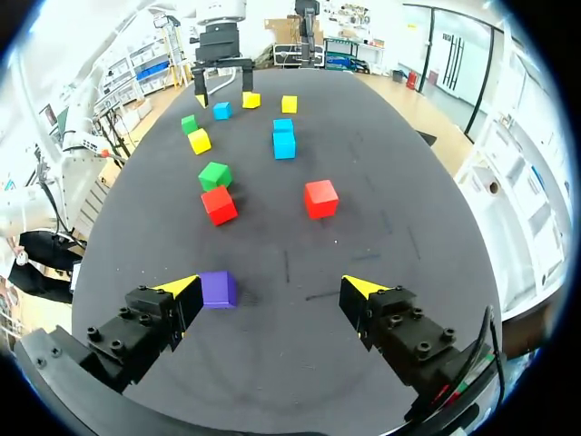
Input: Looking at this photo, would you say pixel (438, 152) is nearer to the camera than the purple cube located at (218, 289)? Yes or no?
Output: No.
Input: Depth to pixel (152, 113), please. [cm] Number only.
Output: 236.0
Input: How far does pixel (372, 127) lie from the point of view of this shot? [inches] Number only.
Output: 13.4
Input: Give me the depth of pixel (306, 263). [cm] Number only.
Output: 19.1
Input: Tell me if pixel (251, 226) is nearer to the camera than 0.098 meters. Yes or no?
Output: No.
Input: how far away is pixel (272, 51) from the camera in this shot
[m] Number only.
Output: 2.795
